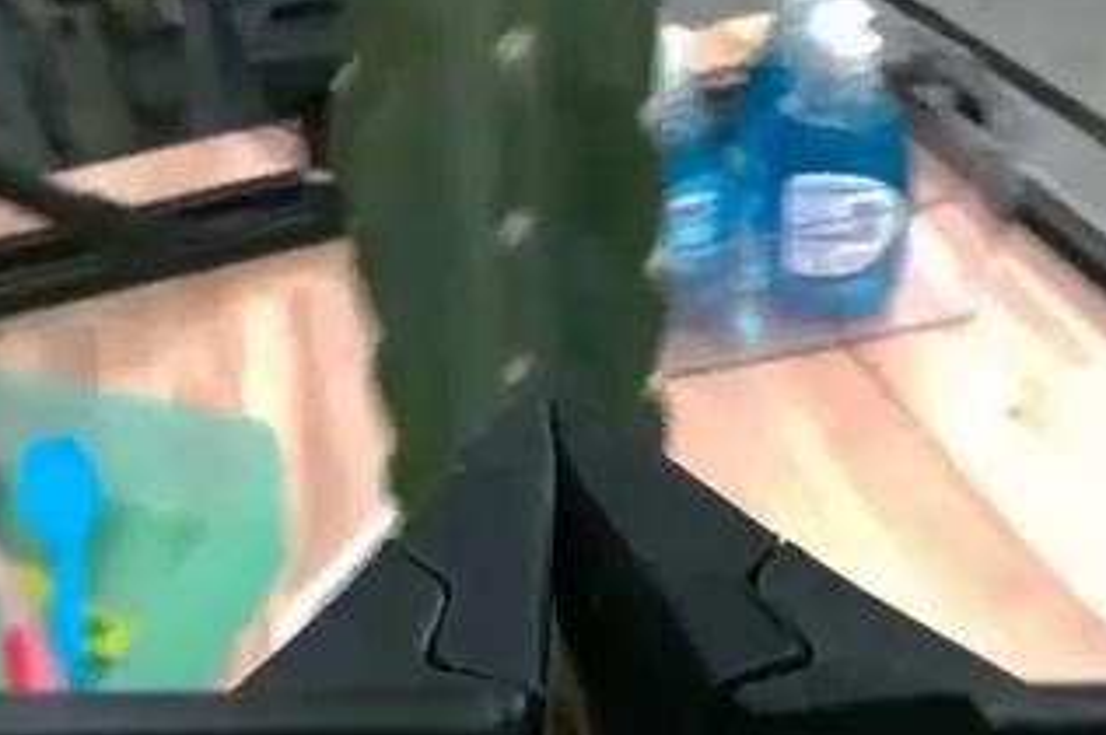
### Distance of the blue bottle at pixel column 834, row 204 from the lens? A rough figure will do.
about 22 inches

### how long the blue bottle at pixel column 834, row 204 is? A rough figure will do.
about 7 inches

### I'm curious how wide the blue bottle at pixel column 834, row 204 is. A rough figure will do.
about 3 inches

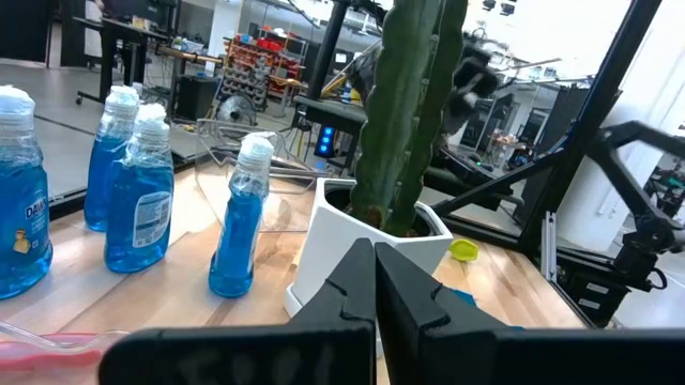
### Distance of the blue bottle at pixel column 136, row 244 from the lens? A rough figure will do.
about 14 inches

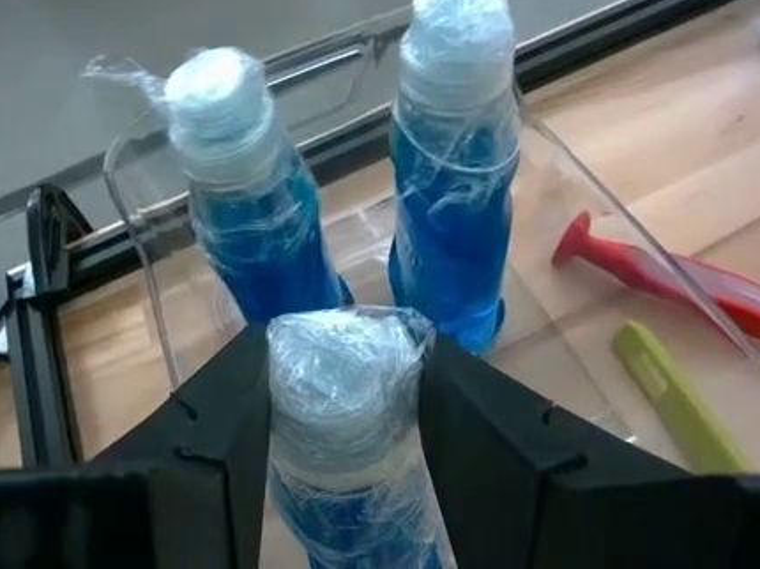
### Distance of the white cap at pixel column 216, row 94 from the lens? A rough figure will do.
about 6 inches

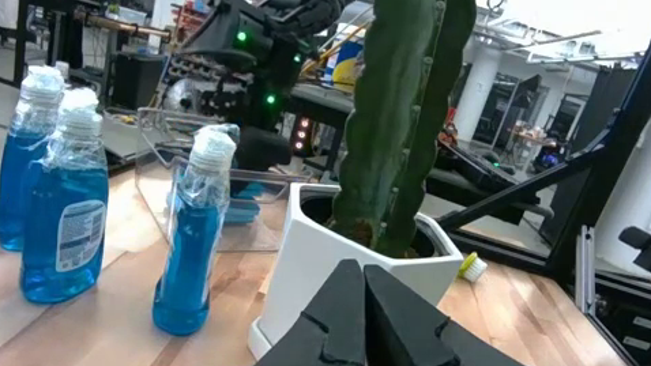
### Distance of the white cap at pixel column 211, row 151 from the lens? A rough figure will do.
about 12 inches

